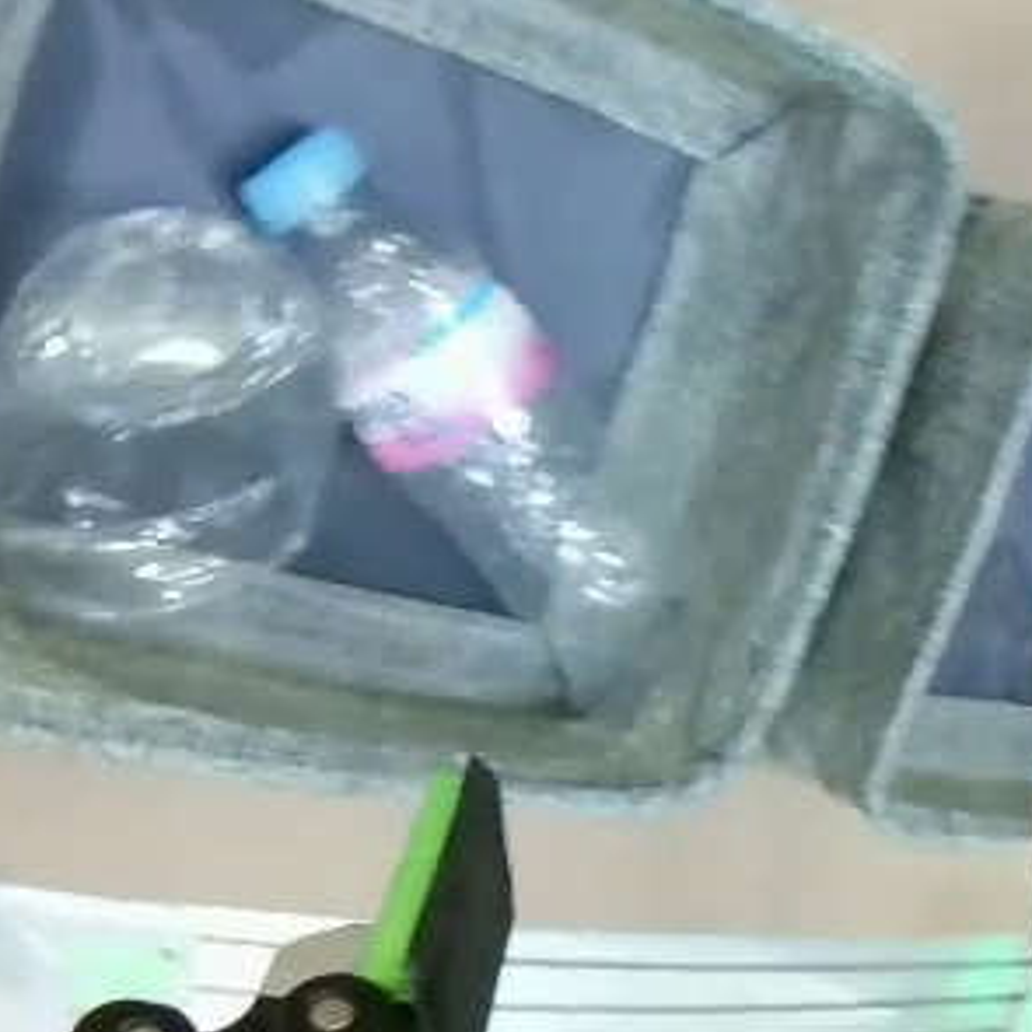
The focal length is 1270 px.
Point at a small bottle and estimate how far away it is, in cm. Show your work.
Location: (453, 400)
Opposite edges: (371, 456), (540, 337)
Span in pixels = sqrt((540 - 371)**2 + (456 - 337)**2) = 207 px
Actual span ~ 5.6 cm
Distance from the camera = focal length * actual span / span in pixels = 1270 * 5.6 / 207 = 34.4 cm
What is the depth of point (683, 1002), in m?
0.690
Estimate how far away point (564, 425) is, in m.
0.399
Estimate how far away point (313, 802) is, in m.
0.400
